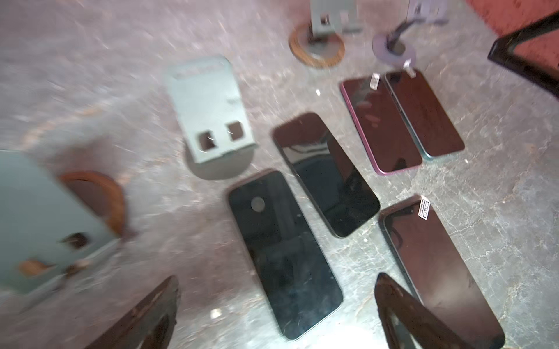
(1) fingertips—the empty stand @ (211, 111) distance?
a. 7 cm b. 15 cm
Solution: b.
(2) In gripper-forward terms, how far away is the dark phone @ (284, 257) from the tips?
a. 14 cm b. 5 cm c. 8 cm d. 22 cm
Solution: c.
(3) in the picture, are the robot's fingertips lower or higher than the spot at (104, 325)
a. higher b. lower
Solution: a.
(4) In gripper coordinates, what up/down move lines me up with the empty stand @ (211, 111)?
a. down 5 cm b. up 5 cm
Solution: b.
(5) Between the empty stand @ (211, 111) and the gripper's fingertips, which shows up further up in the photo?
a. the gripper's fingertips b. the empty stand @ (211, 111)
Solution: b.
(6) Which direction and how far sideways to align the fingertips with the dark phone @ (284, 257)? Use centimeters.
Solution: right 1 cm
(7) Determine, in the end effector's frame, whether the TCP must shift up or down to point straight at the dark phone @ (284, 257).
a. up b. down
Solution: b.
